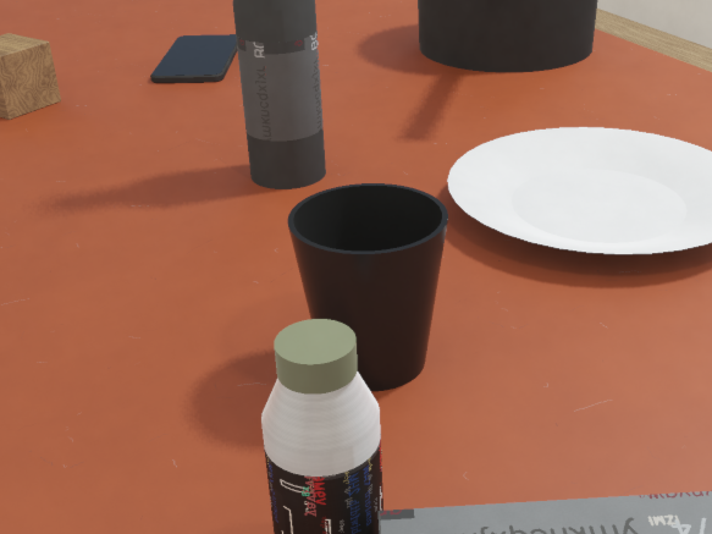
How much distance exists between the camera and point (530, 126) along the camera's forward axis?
0.829m

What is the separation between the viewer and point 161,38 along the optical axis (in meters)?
1.123

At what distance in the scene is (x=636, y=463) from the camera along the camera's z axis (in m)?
0.439

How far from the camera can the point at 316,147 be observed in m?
0.728

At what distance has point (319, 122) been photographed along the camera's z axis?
2.375 ft

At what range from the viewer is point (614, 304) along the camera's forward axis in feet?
1.848

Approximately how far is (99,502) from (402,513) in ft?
0.500

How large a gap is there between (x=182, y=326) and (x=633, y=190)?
0.351 m

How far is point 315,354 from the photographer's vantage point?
33.7 cm

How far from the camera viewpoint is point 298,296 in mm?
589

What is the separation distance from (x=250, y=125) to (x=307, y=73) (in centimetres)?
6.0

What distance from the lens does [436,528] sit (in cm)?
35.8

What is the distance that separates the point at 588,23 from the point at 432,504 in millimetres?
696

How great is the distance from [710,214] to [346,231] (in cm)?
28.0

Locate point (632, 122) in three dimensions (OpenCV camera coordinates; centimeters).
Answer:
(24.7, -12.9, 82.8)

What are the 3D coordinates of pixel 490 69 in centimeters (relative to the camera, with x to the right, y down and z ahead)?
(13.9, -20.5, 96.7)

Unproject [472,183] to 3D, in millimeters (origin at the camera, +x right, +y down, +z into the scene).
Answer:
(86, -61, 689)
